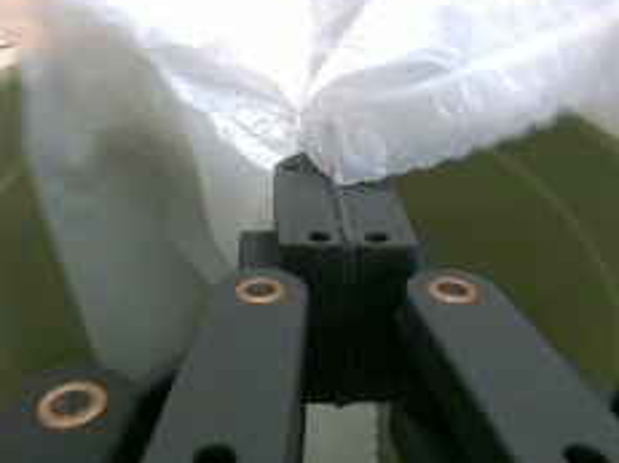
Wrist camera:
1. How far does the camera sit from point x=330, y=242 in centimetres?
~8.6 centimeters
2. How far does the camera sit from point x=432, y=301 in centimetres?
~7.5 centimeters
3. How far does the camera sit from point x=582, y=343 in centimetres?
~18.6 centimeters
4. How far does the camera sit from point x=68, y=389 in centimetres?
~6.1 centimeters
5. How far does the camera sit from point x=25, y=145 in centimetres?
~18.1 centimeters
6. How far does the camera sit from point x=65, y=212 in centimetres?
~18.7 centimeters
